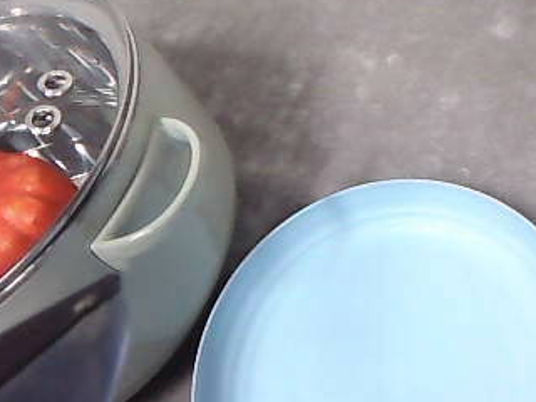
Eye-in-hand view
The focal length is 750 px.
Query: Turning the camera which way, left or right, would fail to move the blue plate located at (387, 352) toward the centre of the frame?
Result: left
Query: Starting from the middle of the photo, should the arm slide right or left to touch the lid located at (29, 51)?
Result: left
Query: What sign is the lid located at (29, 51)'s horizontal offset from centre if rightward counts as positive, positive or negative?
Result: negative
